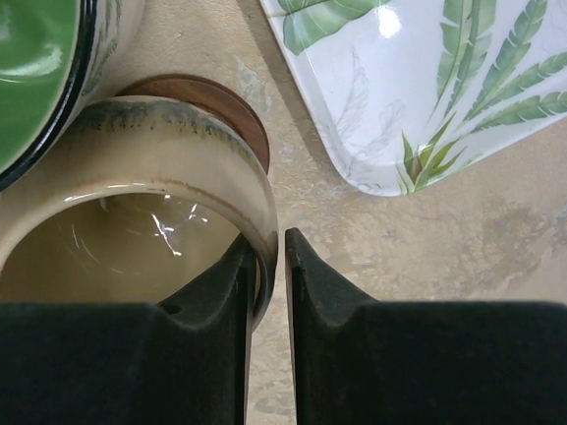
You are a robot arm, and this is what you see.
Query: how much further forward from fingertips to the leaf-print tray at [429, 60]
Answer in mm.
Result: About 95 millimeters.
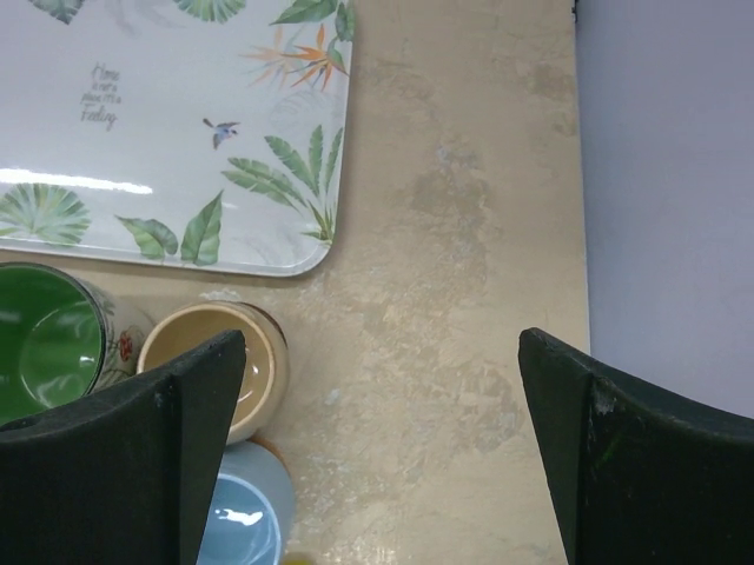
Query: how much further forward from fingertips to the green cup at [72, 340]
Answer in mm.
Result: About 111 millimeters.
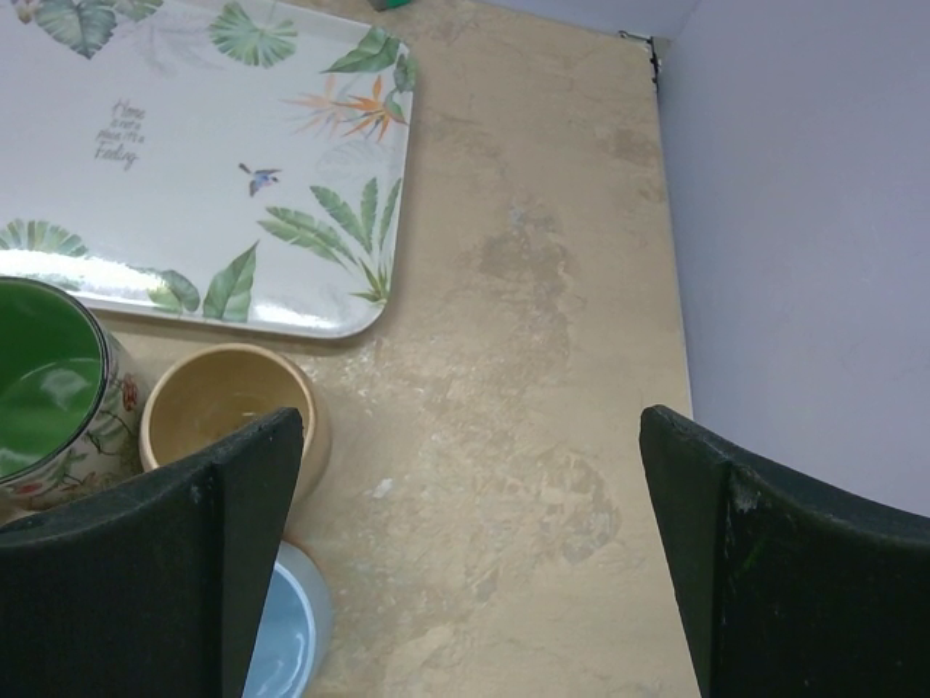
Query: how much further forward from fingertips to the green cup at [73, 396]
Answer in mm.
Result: About 122 millimeters.
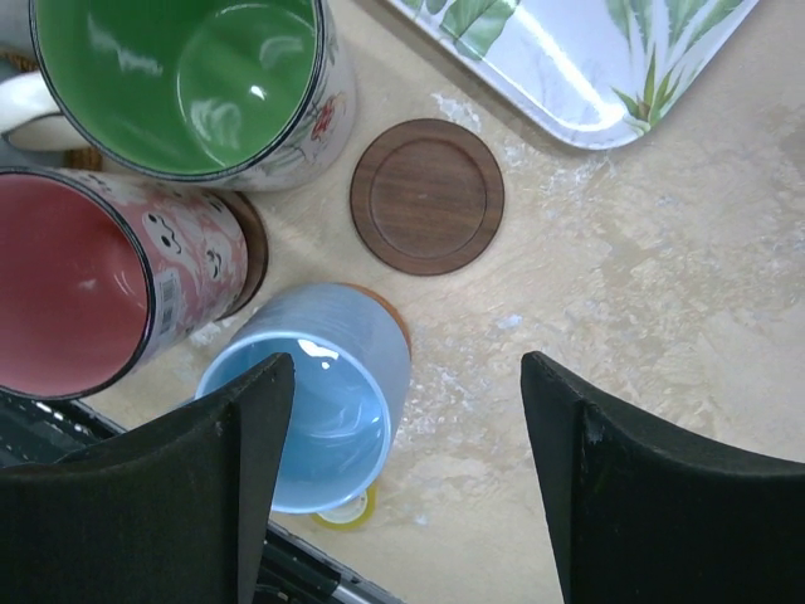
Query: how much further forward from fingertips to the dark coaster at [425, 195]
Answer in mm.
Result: About 151 millimeters.
